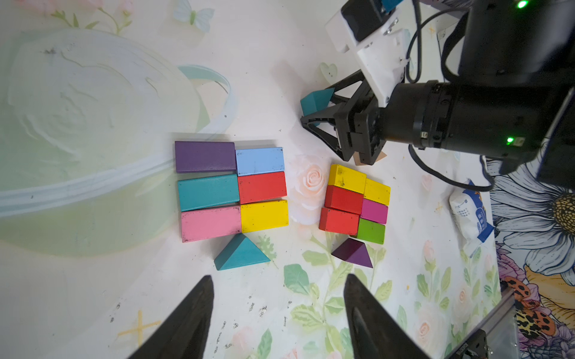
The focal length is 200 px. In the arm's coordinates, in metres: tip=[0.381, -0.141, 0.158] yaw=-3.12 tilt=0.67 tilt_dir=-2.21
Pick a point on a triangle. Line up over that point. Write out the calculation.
Triangle: at (240, 253)
Where the gripper would land: (227, 229)
Error right in the image ≈ 0.013 m
Error up in the image ≈ -0.021 m
Image right, in the arm's axes = (cos(yaw), sin(yaw)) = (cos(-3.12), sin(-3.12)) = (-1.000, -0.022)
Image up, in the arm's axes = (-sin(yaw), cos(yaw)) = (0.022, -1.000)
Move = error right × image right + error up × image up = 0.013 × (-1.000, -0.022) + (-0.021) × (0.022, -1.000) = (-0.013, 0.021) m
New position = tip + move = (0.381, -0.141) + (-0.013, 0.021) = (0.368, -0.120) m
Distance to move = √((-0.013)² + 0.021²) = 0.025 m
Already lined up (within 0.02 m)? 0.025 ≥ 0.02, so no
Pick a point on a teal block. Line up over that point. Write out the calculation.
Teal block: at (204, 192)
Where the gripper would land: (227, 229)
Error right in the image ≈ -0.022 m
Error up in the image ≈ 0.037 m
Image right, in the arm's axes = (cos(yaw), sin(yaw)) = (cos(-3.12), sin(-3.12)) = (-1.000, -0.022)
Image up, in the arm's axes = (-sin(yaw), cos(yaw)) = (0.022, -1.000)
Move = error right × image right + error up × image up = -0.022 × (-1.000, -0.022) + 0.037 × (0.022, -1.000) = (0.023, -0.037) m
New position = tip + move = (0.381, -0.141) + (0.023, -0.037) = (0.404, -0.178) m
Distance to move = √(0.023² + (-0.037)²) = 0.044 m
Already lined up (within 0.02 m)? 0.044 ≥ 0.02, so no
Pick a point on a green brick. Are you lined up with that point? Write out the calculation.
Green brick: at (370, 231)
Where the gripper would land: (227, 229)
Error right in the image ≈ 0.222 m
Error up in the image ≈ -0.024 m
Image right, in the arm's axes = (cos(yaw), sin(yaw)) = (cos(-3.12), sin(-3.12)) = (-1.000, -0.022)
Image up, in the arm's axes = (-sin(yaw), cos(yaw)) = (0.022, -1.000)
Move = error right × image right + error up × image up = 0.222 × (-1.000, -0.022) + (-0.024) × (0.022, -1.000) = (-0.223, 0.019) m
New position = tip + move = (0.381, -0.141) + (-0.223, 0.019) = (0.158, -0.122) m
Distance to move = √((-0.223)² + 0.019²) = 0.224 m
Lined up (within 0.02 m)? 0.224 ≥ 0.02, so no
